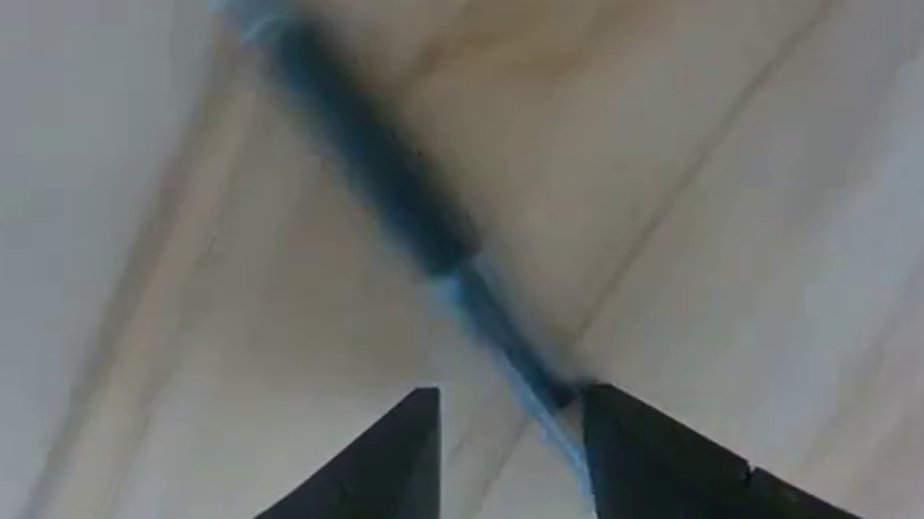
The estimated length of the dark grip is 45 mm.
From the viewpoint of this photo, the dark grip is 101 mm away.
